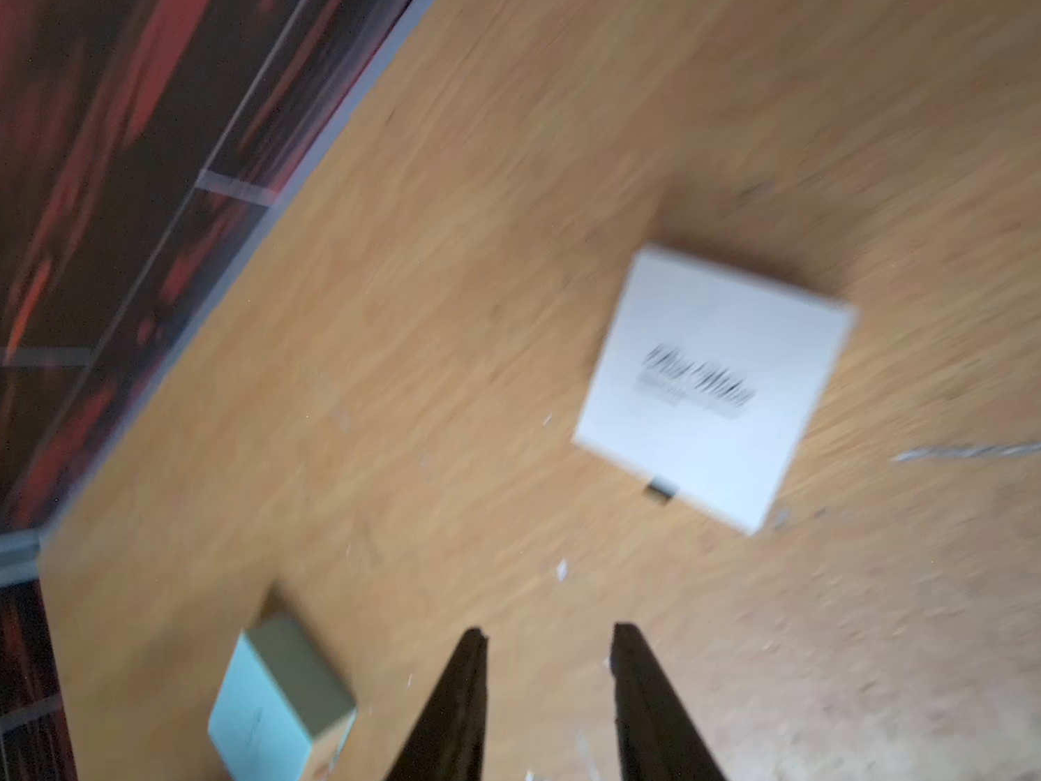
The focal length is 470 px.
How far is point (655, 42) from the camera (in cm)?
22.3
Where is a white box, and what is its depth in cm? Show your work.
Position in the image: (722, 346)
Edges: (608, 335), (807, 424)
Apparent size = √((807 - 608)² + (424 - 335)²) = 218 px
Actual size ≈ 7.8 cm
Distance from the camera = focal length × actual size / apparent size = 470 × 7.8 / 218 = 16.8 cm
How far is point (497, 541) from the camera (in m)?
0.266
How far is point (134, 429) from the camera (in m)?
0.498
